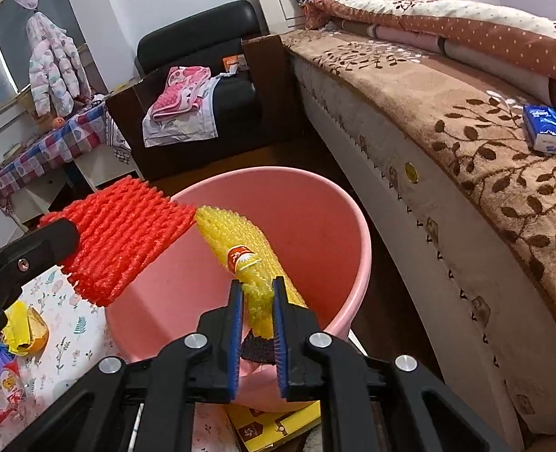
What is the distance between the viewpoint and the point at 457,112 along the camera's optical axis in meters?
0.321

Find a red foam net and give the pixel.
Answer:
(123,242)

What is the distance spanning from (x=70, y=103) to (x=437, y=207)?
6.253 feet

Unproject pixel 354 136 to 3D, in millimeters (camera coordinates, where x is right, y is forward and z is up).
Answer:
(204, 696, 232)

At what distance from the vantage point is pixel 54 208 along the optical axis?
1.628 meters

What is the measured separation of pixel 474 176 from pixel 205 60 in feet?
5.241

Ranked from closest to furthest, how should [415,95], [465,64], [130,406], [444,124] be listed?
[130,406]
[444,124]
[415,95]
[465,64]

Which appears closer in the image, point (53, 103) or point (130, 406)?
point (130, 406)

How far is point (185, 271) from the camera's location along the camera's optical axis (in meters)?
0.307

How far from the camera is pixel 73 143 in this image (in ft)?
3.950

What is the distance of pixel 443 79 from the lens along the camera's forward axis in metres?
0.401

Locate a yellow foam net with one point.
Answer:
(246, 261)

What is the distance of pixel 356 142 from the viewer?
27.37 inches

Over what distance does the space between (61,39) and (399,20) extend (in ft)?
6.179

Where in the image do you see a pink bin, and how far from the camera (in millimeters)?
(319, 224), 277 millimeters

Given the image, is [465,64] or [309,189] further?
[465,64]

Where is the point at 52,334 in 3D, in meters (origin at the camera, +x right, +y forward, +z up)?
(-0.256, 0.227, -0.131)

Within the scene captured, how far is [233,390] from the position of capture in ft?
0.225

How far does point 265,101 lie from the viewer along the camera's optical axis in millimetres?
1225

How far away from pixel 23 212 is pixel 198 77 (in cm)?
166.2
